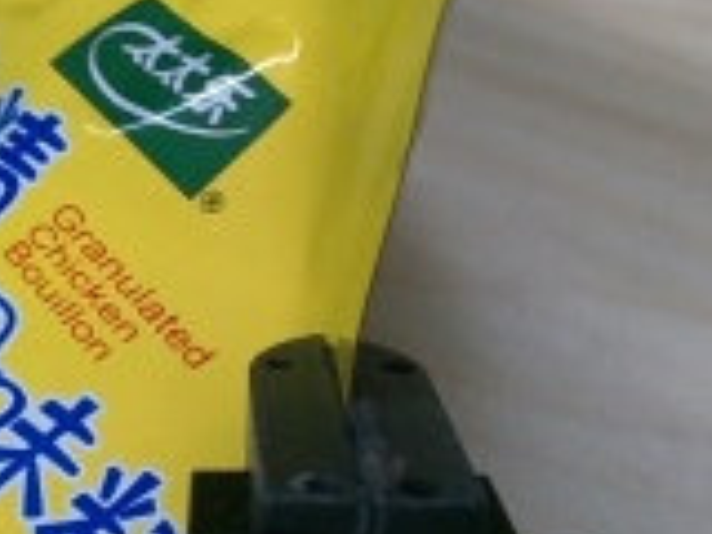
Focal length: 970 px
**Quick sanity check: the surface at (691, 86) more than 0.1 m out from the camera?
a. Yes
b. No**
a. Yes

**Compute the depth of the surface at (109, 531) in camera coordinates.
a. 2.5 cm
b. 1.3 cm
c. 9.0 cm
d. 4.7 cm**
c. 9.0 cm

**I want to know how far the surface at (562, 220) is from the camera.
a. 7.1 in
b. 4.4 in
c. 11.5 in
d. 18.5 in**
a. 7.1 in

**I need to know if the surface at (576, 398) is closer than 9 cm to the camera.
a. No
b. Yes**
a. No

